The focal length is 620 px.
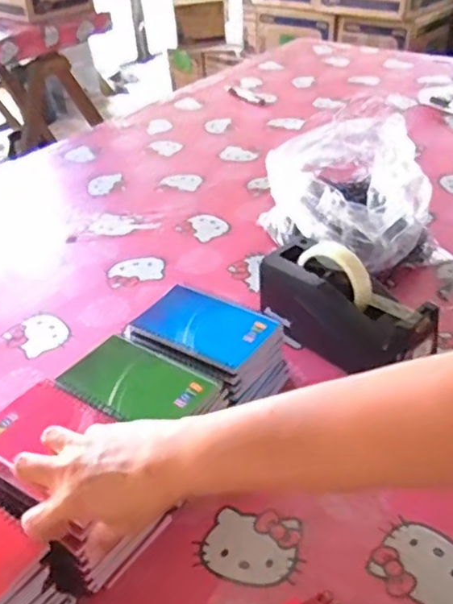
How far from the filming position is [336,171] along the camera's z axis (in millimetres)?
884

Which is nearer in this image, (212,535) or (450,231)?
(212,535)

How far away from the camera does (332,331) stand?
0.679 m

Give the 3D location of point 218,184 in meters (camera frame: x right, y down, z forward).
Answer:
(-0.015, -0.203, 1.088)

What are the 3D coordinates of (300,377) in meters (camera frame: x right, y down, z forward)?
(0.081, 0.084, 0.680)

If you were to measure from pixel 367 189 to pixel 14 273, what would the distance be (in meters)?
0.505

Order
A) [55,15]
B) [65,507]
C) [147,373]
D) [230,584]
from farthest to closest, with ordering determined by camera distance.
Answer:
[55,15], [147,373], [230,584], [65,507]

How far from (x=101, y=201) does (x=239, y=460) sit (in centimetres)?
76.0

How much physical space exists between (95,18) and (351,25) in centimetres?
100.5

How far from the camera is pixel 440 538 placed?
1.683ft

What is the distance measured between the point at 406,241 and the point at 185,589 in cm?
45.7

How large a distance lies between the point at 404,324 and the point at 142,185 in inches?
25.30

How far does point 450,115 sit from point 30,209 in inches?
32.53

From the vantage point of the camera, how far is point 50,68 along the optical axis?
87.91 inches

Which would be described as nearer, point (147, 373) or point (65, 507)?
point (65, 507)

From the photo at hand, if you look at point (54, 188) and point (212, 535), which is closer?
point (212, 535)

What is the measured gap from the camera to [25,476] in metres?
0.419

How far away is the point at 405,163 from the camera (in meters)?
0.761

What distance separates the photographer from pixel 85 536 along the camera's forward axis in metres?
0.444

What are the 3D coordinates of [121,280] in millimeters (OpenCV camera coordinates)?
(-145, -28, 854)

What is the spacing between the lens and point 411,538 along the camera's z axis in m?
0.515

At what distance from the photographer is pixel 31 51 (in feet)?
7.093

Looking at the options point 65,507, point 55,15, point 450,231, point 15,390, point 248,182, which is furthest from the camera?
point 55,15
